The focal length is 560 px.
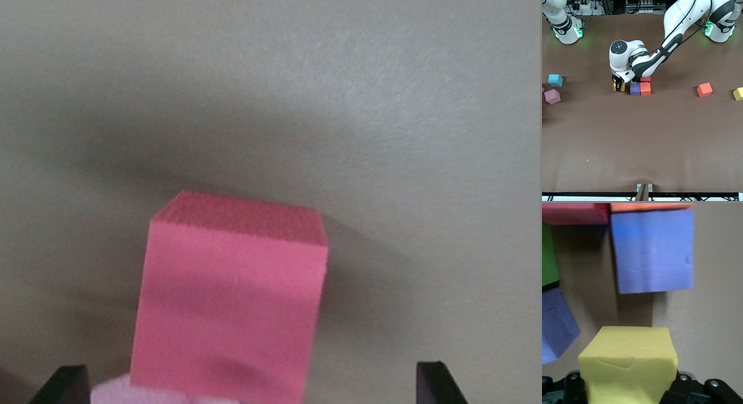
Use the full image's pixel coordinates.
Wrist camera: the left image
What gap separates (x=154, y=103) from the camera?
232 mm

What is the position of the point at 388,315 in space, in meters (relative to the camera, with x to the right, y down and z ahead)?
(0.052, 0.050, 0.245)

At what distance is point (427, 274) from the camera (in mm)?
241

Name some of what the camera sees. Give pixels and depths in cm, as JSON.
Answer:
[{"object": "deep pink-red foam cube", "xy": [236, 298], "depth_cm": 17.7}]

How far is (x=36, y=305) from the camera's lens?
24.9 centimetres

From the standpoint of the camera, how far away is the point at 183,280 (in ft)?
0.58

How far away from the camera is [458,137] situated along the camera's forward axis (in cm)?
23.1

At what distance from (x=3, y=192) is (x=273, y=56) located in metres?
0.13

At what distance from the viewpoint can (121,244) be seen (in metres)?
0.24

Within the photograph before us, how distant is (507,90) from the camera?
0.23 m

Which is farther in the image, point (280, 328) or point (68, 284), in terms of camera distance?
point (68, 284)

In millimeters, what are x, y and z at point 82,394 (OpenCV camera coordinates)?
(-49, 50, 150)

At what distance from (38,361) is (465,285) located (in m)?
0.19

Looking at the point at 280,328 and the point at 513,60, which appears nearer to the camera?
the point at 280,328

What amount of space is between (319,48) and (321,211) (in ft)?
0.23

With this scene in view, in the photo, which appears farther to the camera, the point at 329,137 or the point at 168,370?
the point at 329,137

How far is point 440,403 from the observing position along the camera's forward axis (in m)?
0.13

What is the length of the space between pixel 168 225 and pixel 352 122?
0.313 ft
